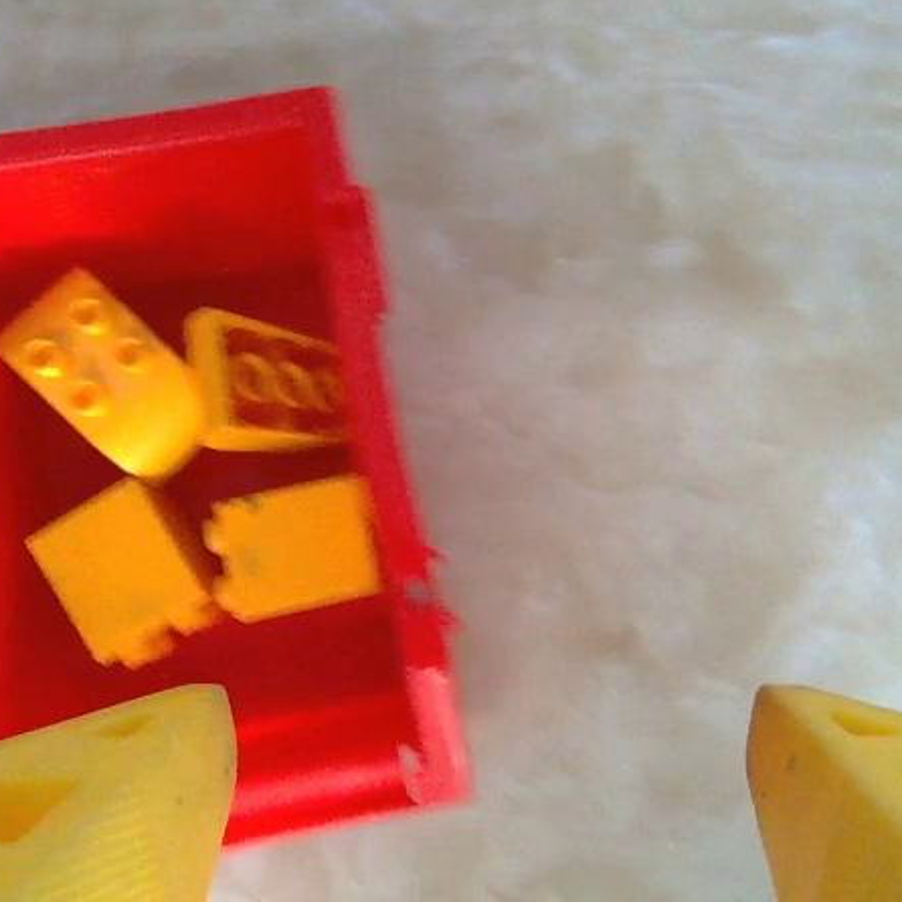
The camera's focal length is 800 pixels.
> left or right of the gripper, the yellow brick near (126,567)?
left
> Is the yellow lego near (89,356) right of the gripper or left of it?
left
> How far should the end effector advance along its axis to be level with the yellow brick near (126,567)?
roughly 10.4 cm
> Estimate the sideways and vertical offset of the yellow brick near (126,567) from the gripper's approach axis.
9.6 cm left, 5.3 cm down
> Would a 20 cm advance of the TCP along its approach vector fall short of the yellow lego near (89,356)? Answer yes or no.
no
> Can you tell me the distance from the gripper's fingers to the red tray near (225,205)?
roughly 16.7 cm
